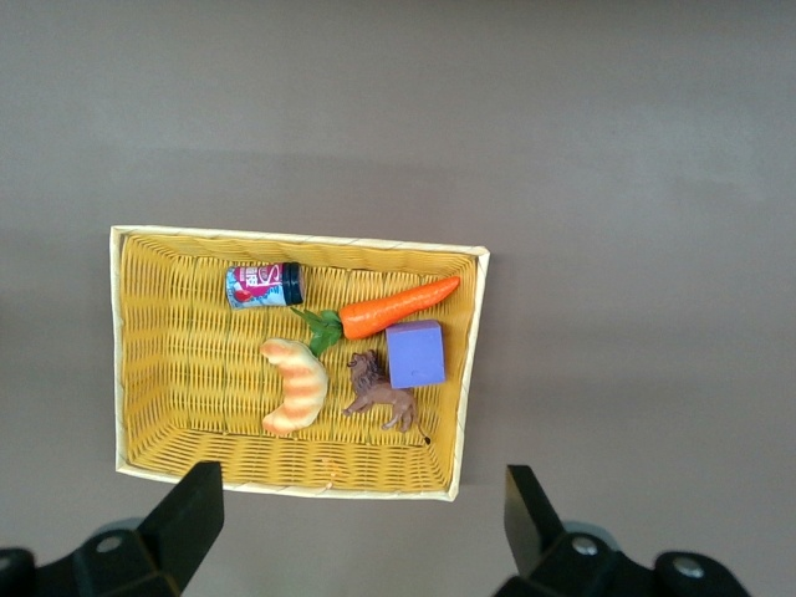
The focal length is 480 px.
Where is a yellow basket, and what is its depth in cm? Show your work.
Pixel: (151, 361)
Edges: (115, 355), (469, 375)
Size in the image = √((469 − 115)² + (375 − 355)²) = 355 px
True size ≈ 38.2 cm
Distance from the camera = focal length × true size / size in the image = 480 × 38.2 / 355 = 51.7 cm
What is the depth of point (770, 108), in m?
0.546
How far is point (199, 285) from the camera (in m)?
0.560
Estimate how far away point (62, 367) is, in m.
0.575
